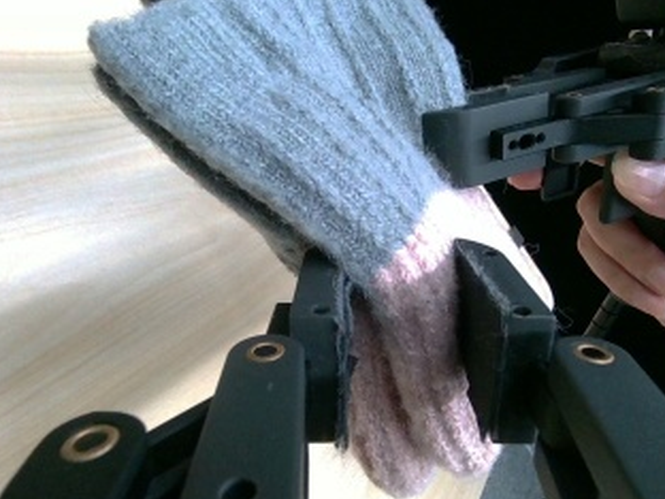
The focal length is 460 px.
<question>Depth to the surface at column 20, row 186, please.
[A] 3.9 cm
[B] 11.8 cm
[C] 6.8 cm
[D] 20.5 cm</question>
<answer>[D]</answer>
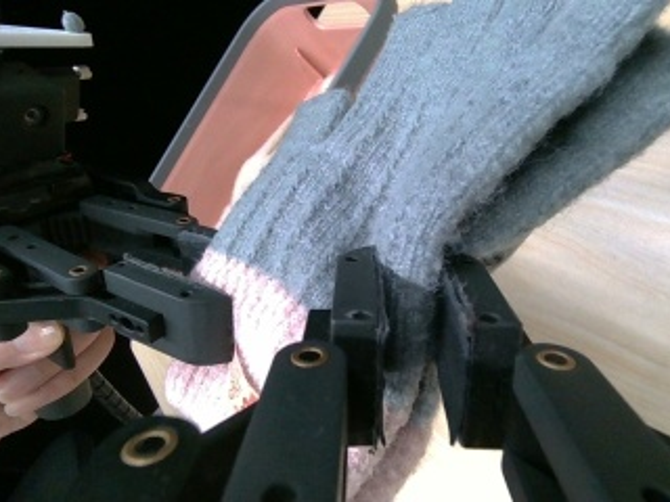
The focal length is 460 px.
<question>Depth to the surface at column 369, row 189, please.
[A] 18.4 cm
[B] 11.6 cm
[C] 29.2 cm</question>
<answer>[B]</answer>
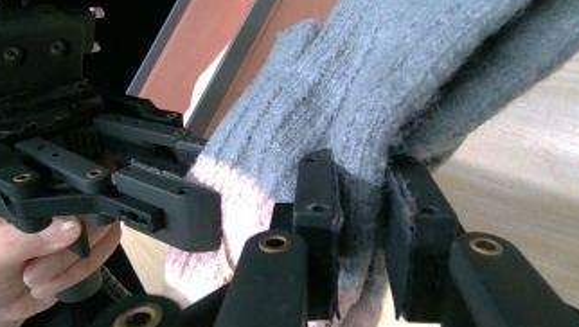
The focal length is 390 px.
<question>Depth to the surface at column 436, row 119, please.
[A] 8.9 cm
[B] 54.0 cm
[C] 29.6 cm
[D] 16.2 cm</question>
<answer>[A]</answer>
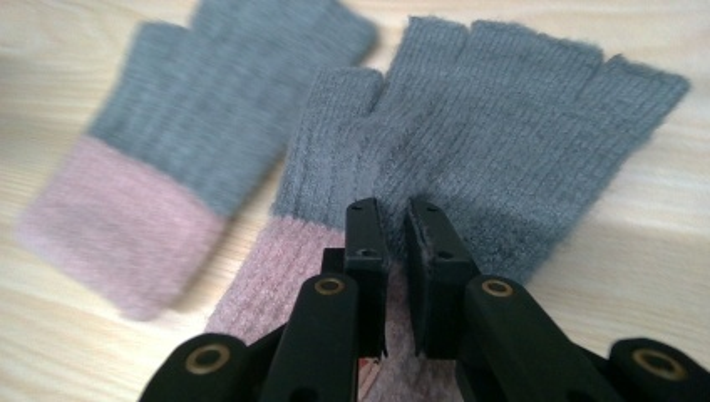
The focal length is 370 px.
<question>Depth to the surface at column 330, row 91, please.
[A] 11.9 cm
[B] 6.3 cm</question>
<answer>[A]</answer>
